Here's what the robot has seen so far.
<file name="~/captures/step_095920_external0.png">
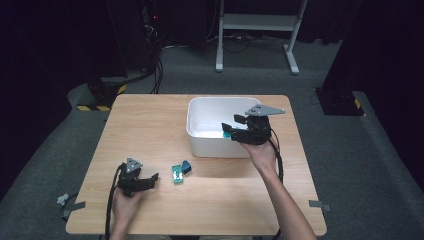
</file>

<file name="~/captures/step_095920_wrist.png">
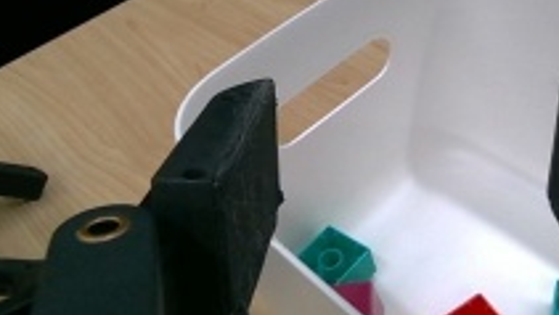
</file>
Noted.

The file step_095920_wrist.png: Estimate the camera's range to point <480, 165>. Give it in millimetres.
Close to 345 millimetres.
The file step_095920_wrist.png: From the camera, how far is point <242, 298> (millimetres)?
Looks like 83 millimetres.
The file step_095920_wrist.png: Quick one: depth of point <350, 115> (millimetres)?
That's 303 millimetres.
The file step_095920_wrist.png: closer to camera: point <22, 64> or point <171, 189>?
Going with point <171, 189>.
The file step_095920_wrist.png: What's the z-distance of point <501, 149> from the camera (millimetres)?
336 millimetres from the camera.
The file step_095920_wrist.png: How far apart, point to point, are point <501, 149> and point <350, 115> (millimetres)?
Roughly 104 millimetres.
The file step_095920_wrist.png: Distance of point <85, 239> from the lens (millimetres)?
The camera is 72 millimetres from point <85, 239>.
